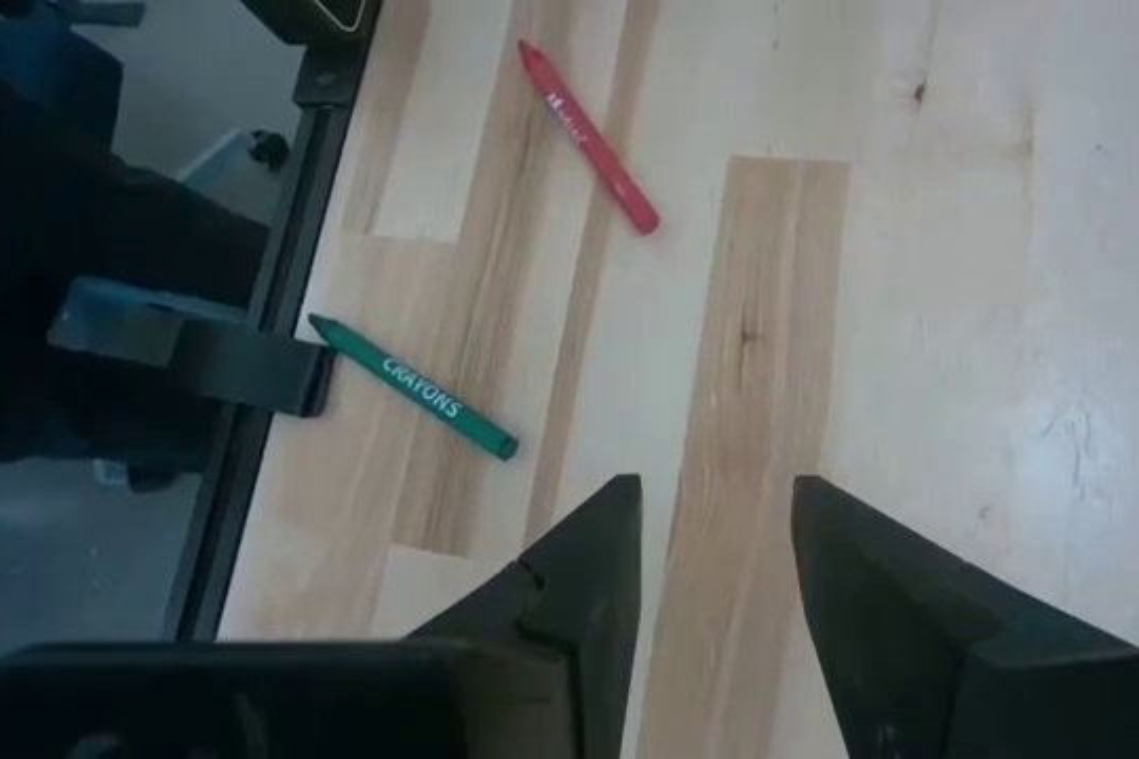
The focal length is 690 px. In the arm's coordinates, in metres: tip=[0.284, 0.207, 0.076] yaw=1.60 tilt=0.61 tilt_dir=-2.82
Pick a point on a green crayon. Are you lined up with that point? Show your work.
Green crayon: pixel (349, 344)
Where the gripper would land if it went straight down: (751, 517)
Error right in the picture ≈ -0.129 m
Error up in the picture ≈ 0.056 m
Picture right, in the arm's axes = (cos(yaw), sin(yaw)) = (cos(1.60), sin(1.60)) = (-0.029, 1.000)
Picture up, in the arm's axes = (-sin(yaw), cos(yaw)) = (-1.000, -0.029)
Move = error right · picture right + error up · picture up = -0.129 · (-0.029, 1.000) + 0.056 · (-1.000, -0.029) = (-0.052, -0.131) m
Target = tip + move = (0.284, 0.207) + (-0.052, -0.131) = (0.232, 0.076) m
Distance to move = √((-0.052)² + (-0.131)²) = 0.141 m
Lined up (within 0.02 m)? 0.141 ≥ 0.02, so no
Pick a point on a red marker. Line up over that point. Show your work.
Red marker: pixel (536, 64)
Where the gripper would land if it went straight down: (751, 517)
Error right in the picture ≈ -0.070 m
Error up in the picture ≈ 0.154 m
Picture right, in the arm's axes = (cos(yaw), sin(yaw)) = (cos(1.60), sin(1.60)) = (-0.029, 1.000)
Picture up, in the arm's axes = (-sin(yaw), cos(yaw)) = (-1.000, -0.029)
Move = error right · picture right + error up · picture up = -0.070 · (-0.029, 1.000) + 0.154 · (-1.000, -0.029) = (-0.152, -0.074) m
Target = tip + move = (0.284, 0.207) + (-0.152, -0.074) = (0.132, 0.133) m
Distance to move = √((-0.152)² + (-0.074)²) = 0.169 m
Lined up before moving (within 0.02 m)? 0.169 ≥ 0.02, so no
